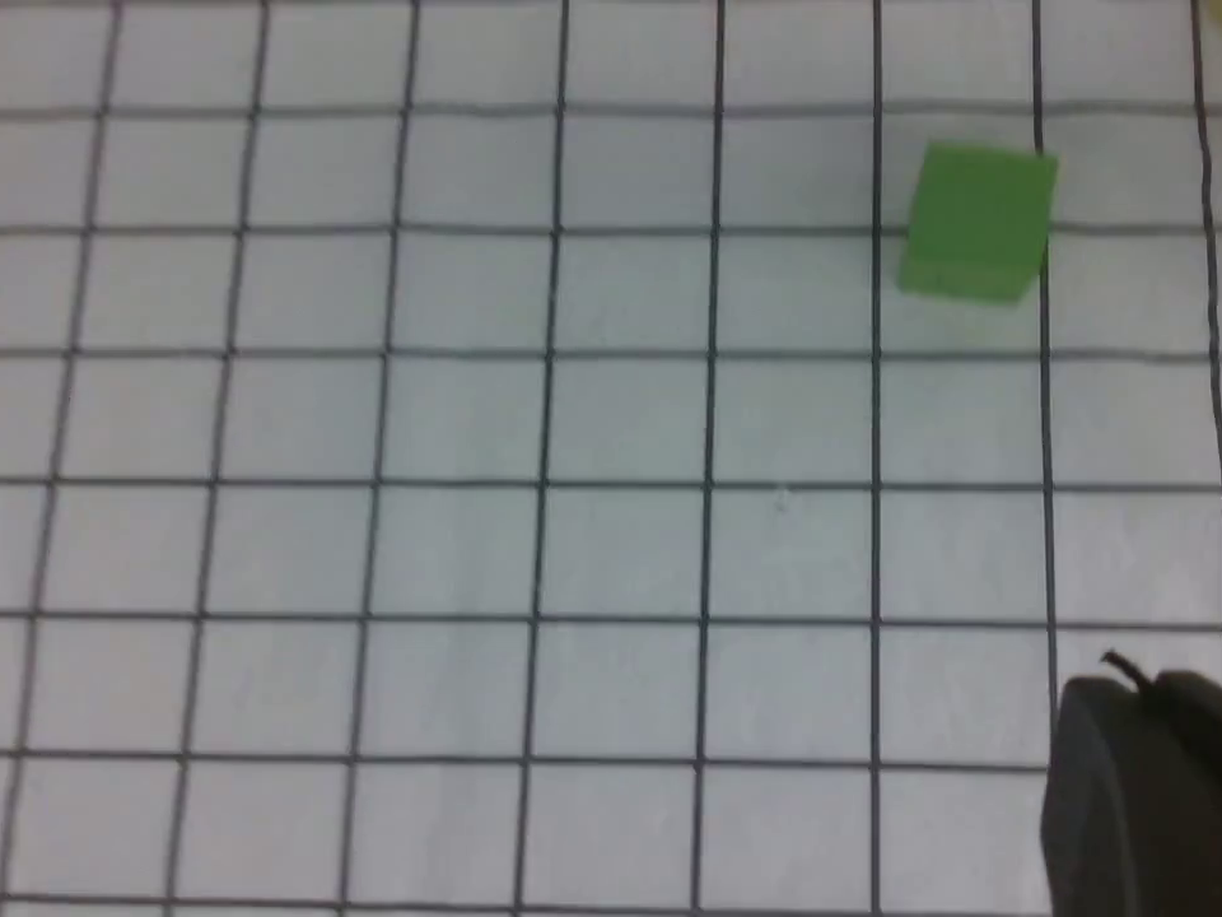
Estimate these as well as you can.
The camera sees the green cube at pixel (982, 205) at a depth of 31.3 cm.
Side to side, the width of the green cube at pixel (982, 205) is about 3.6 cm.
